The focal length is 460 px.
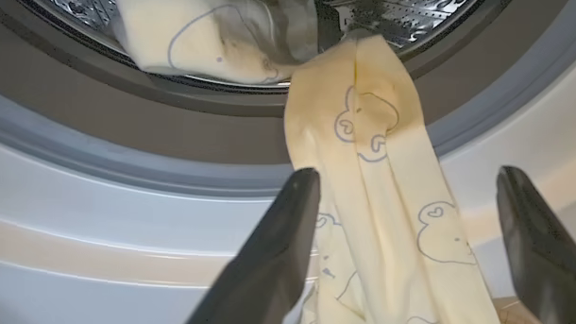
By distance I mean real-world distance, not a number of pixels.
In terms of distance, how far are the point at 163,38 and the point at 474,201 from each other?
21.1cm

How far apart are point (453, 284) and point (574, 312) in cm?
28.5

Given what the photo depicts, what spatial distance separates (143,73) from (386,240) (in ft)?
0.589

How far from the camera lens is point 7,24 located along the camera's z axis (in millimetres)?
268

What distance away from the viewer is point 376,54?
29.9 cm

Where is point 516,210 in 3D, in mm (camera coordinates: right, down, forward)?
(44, 10, 85)

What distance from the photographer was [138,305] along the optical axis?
361 mm

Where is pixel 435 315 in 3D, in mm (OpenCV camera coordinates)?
(101, 107, 319)

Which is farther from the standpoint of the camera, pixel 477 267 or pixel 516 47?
pixel 477 267

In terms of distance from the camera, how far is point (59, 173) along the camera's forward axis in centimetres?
27.7

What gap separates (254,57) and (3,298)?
0.221 m

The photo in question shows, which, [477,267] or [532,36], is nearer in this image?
[532,36]

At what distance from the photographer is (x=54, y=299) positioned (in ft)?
1.160

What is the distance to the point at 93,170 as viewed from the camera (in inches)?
10.81

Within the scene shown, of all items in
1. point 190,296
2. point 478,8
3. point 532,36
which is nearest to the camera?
point 532,36

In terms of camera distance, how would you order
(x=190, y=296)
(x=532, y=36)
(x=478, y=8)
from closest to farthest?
(x=532, y=36), (x=478, y=8), (x=190, y=296)

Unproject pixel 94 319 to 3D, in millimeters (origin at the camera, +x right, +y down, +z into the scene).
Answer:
(-132, 110, 382)

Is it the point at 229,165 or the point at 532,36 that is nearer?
the point at 532,36

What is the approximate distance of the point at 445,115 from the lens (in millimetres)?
231

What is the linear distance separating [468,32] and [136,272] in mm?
254

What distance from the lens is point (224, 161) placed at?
27.3cm

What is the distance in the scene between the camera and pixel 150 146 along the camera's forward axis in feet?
0.882

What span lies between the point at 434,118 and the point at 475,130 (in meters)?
0.023
